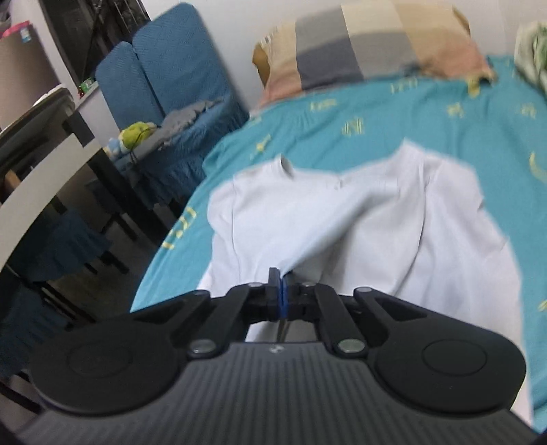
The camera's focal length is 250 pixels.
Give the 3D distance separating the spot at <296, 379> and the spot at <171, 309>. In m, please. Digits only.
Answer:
0.050
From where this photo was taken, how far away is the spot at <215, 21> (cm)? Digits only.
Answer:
86.3
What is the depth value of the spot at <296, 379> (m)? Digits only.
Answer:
0.046
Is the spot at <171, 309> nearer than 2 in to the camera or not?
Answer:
nope
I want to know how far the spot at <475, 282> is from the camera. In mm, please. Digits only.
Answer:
137
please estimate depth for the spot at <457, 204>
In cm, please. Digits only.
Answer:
18.9
